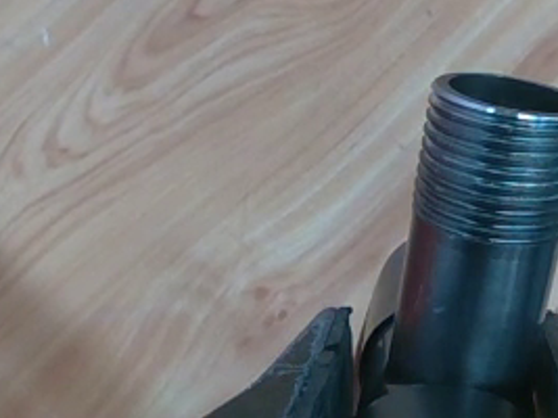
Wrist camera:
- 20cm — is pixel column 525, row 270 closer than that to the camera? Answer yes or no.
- yes
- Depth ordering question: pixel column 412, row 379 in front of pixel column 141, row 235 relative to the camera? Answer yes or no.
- yes
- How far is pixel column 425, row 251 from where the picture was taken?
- 11.1cm
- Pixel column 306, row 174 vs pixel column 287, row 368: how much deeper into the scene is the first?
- 22.8cm
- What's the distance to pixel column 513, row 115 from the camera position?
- 10.0cm
